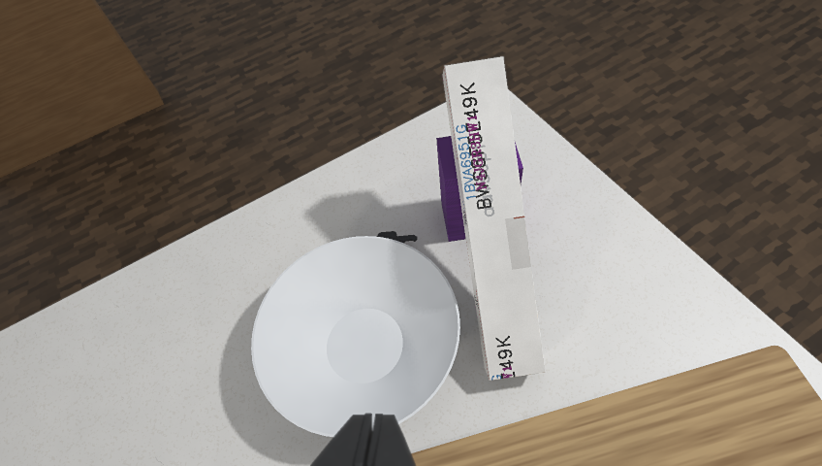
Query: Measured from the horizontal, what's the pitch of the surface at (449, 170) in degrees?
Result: ~1°
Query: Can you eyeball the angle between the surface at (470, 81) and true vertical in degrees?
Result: ~53°
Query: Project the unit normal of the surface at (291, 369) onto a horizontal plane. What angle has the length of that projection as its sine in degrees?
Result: ~42°
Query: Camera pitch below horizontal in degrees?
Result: ~57°
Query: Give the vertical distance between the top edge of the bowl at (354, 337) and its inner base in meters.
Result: ~0.04 m
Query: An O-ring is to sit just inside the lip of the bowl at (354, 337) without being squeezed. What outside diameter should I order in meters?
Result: ~0.16 m
